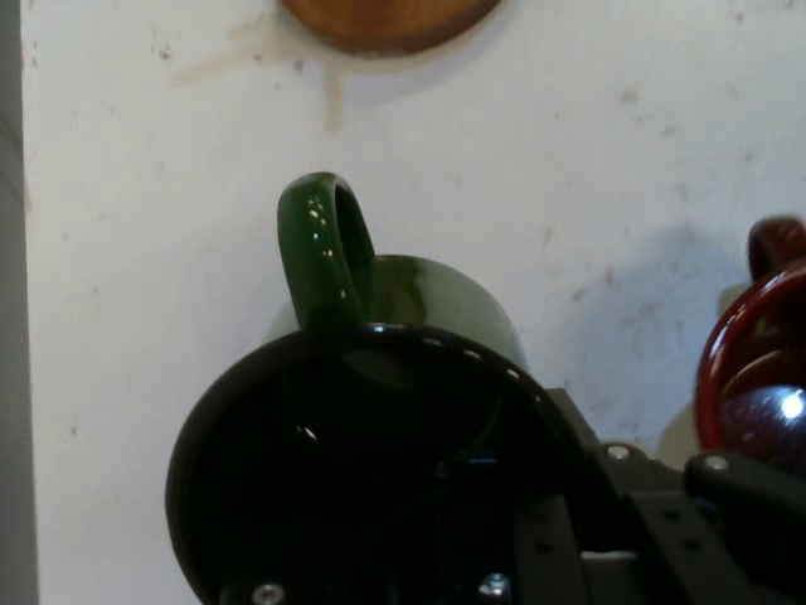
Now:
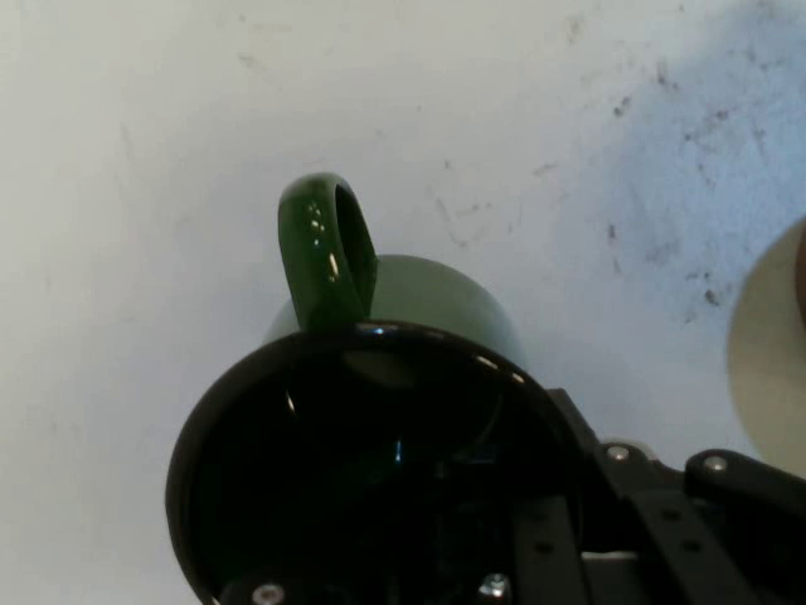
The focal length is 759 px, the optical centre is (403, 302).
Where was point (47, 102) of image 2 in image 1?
[151, 247]
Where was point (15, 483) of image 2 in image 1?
[77, 545]
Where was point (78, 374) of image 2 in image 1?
[142, 460]
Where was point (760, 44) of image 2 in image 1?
[681, 262]
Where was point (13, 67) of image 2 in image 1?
[128, 218]
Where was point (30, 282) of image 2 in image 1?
[116, 383]
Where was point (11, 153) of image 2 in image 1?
[117, 282]
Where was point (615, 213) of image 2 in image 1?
[568, 374]
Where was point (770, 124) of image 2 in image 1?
[685, 320]
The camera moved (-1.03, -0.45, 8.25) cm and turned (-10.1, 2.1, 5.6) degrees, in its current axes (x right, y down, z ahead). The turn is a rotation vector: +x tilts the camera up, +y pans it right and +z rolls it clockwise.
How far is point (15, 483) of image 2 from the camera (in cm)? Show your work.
In image 1: (77, 545)
Lens distortion: small
Without the rotation = (77, 545) rotated by (10.1, -2.1, -5.6) degrees = (77, 437)
Shift in x = 77 - 15 = 62 px
Pixels from centre = 77 - 403 = -326 px
Depth = (focal length · move right - pixels from centre · move ahead) / shift = (759 · (-1.03) - (-326) · 8.25) / 62 = (-781.77 - (-2689.5)) / 62 = 1907.73 / 62 = 30.8 cm
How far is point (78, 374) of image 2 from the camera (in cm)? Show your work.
In image 1: (142, 460)
Lens distortion: small
Without the rotation = (142, 460) rotated by (10.1, -2.1, -5.6) degrees = (127, 351)
Shift in x = 127 - 78 = 49 px
Pixels from centre = 127 - 403 = -276 px
Depth = (focal length · move right - pixels from centre · move ahead) / shift = (759 · (-1.03) - (-276) · 8.25) / 49 = (-781.77 - (-2277)) / 49 = 1495.23 / 49 = 30.5 cm
